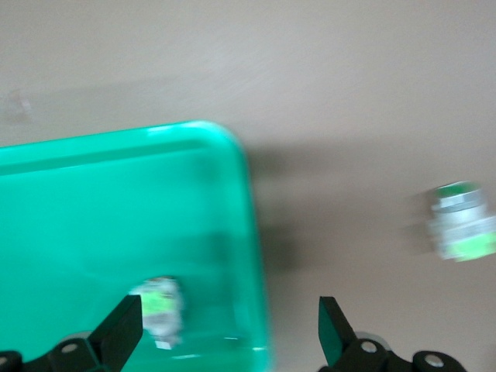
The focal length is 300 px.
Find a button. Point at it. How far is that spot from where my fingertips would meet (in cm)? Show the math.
Where the fingertips would meet: pixel (231, 302), depth ~ 16.4 cm
Button: pixel (160, 307), depth ~ 27.9 cm
Ahead = object depth - fingertip depth = 27.9 - 16.4 = 11.5 cm
Right of the fingertips ~ -7.3 cm
Down from the fingertips ~ 4.8 cm
Straight-line distance = sqrt(ahead**2 + right**2 + down**2) = sqrt(11.5**2 + (-7.3)**2 + 4.8**2) = 14.4 cm
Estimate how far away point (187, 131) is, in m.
0.242
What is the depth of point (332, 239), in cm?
29.0
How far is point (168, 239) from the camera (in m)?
0.287
